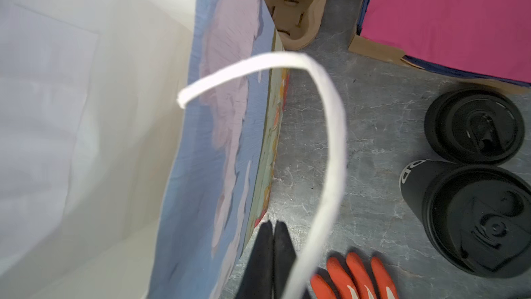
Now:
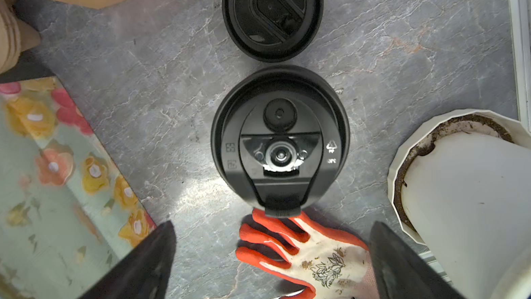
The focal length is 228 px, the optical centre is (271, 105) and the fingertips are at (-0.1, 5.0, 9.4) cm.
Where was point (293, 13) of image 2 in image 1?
[496, 143]
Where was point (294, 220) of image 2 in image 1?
[384, 288]
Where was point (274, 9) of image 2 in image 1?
[481, 130]
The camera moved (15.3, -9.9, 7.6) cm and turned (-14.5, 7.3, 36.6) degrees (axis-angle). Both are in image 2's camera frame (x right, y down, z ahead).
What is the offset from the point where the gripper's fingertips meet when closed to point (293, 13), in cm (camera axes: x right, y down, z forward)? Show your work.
In image 1: (496, 143)
Lens distortion: small
Corrected for the turn = (496, 143) rotated by (14.5, -7.3, -36.6) degrees = (421, -39)
Parallax in x = 421 - 293 = 128 px
Pixels from centre = 421 - 271 = 150 px
Depth = (focal length × move right - pixels from centre × move ahead) / parallax = (228 × 15.3 - 150 × 7.6) / 128 = (3488.4 - 1140) / 128 = 2348.4 / 128 = 18.3 cm
Right of the camera ≈ 1.7 cm
Down from the camera ≈ -7.0 cm
Offset = (right, down, depth) - fingertips = (1.7, -7.0, 18.3) - (-0.1, 5.0, 9.4) = (1.8, -12.0, 8.9) cm
Would closing now pinch that exact spot? no
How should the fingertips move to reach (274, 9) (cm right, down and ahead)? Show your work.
In image 1: (481, 130)
Lens distortion: small
Corrected for the turn = (481, 130) rotated by (14.5, -7.3, -36.6) degrees = (404, -43)
Parallax in x = 404 - 274 = 130 px
Pixels from centre = 404 - 271 = 133 px
Depth = (focal length × move right - pixels from centre × move ahead) / parallax = (228 × 15.3 - 133 × 7.6) / 130 = (3488.4 - 1010.8) / 130 = 2477.6 / 130 = 19.1 cm
Right of the camera ≈ 0.2 cm
Down from the camera ≈ -7.6 cm
Offset = (right, down, depth) - fingertips = (0.2, -7.6, 19.1) - (-0.1, 5.0, 9.4) = (0.3, -12.6, 9.7) cm
Would closing now pinch that exact spot? no
